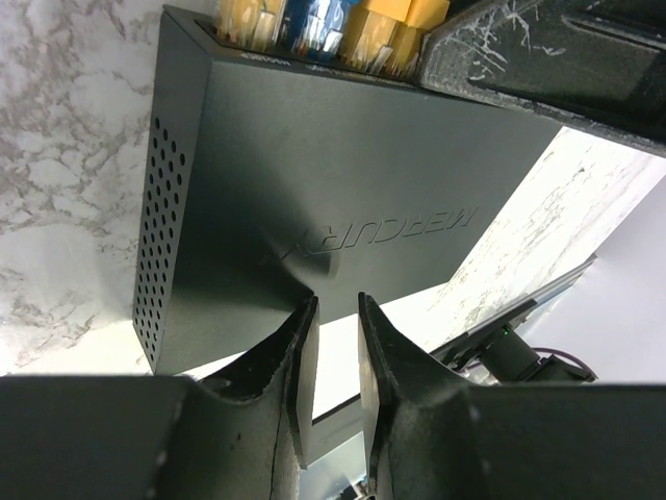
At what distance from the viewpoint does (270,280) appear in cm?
12.4

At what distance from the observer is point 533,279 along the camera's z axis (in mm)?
512

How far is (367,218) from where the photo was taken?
0.133 m

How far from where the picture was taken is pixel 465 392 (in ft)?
0.131

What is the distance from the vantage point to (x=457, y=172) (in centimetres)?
14.6

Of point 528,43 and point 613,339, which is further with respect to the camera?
point 613,339

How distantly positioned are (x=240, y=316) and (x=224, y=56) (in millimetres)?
79

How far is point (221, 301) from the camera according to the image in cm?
11.7

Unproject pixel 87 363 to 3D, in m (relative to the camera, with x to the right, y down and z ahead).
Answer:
(-0.087, 0.039, 0.140)

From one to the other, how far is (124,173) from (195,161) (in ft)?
0.100

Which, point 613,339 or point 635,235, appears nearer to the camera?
point 635,235

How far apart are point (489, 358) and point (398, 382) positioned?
0.515 m

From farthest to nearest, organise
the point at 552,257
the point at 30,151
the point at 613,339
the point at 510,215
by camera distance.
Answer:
the point at 613,339, the point at 552,257, the point at 510,215, the point at 30,151

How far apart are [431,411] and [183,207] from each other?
0.069 m

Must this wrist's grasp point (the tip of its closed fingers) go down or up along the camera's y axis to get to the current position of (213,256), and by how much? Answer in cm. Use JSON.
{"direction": "up", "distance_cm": 1.7}

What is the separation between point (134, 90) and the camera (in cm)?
8.9

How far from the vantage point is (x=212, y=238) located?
9.9 cm

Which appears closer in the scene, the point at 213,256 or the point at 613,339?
the point at 213,256

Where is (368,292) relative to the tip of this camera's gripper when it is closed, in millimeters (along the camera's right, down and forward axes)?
(14, -2, 22)

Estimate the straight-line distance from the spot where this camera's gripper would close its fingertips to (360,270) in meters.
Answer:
0.016

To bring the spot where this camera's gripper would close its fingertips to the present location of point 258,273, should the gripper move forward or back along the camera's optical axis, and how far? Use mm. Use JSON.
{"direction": "back", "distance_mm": 31}

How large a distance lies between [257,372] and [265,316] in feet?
0.185

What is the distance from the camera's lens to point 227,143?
0.083 m

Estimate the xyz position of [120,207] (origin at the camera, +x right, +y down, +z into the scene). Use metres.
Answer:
(-0.058, -0.012, 0.107)

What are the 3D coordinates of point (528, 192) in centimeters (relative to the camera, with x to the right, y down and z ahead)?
(13.1, -4.1, 28.1)

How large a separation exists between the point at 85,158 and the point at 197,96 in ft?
0.120

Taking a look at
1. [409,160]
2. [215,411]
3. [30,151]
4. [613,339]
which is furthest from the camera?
[613,339]
